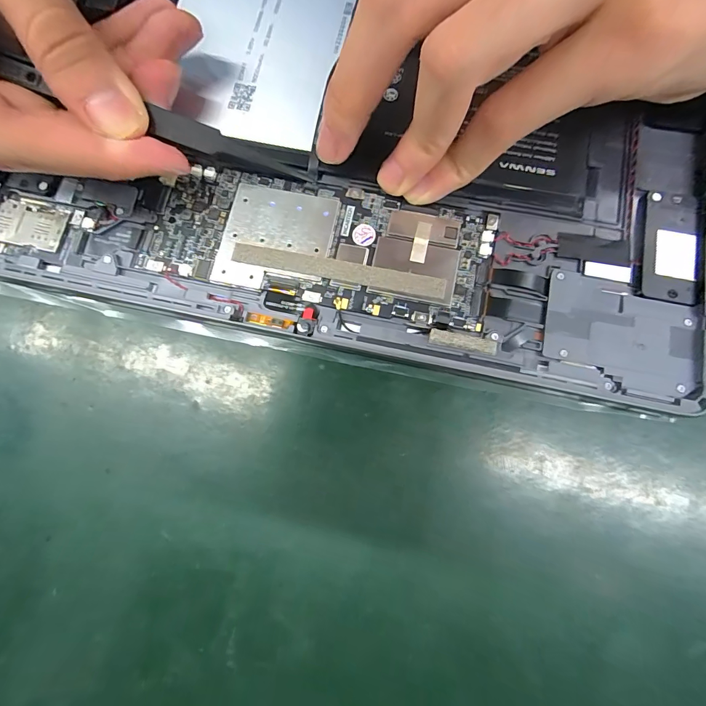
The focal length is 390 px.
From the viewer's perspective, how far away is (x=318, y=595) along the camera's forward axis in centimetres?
12.3

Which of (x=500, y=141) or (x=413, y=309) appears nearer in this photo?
(x=500, y=141)

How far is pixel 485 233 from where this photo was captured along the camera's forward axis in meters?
0.134

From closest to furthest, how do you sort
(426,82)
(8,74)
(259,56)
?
(426,82), (8,74), (259,56)

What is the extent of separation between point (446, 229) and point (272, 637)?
0.140 meters

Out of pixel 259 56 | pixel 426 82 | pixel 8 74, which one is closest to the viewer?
pixel 426 82

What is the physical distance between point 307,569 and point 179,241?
0.118m

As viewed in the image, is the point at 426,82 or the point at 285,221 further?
the point at 285,221

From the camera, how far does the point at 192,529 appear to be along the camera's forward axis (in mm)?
129

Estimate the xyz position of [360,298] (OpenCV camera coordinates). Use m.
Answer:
(0.003, -0.019, 0.135)

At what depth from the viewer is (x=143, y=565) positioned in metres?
0.126

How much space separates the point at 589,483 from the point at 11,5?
216 mm

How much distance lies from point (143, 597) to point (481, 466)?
0.362ft

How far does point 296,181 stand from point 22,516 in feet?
0.469

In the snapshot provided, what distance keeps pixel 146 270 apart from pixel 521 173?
0.139 metres

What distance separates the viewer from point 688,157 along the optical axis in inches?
5.31

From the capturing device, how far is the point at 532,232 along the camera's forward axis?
5.28 inches

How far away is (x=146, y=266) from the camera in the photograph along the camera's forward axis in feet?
0.466

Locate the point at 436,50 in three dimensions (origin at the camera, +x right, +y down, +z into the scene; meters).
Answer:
(0.020, -0.073, 0.089)

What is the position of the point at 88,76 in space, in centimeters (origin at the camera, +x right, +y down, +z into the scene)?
(-7.8, -8.3, 11.4)

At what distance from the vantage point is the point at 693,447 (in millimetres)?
124

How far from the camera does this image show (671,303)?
0.125m

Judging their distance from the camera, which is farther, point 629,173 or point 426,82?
point 629,173
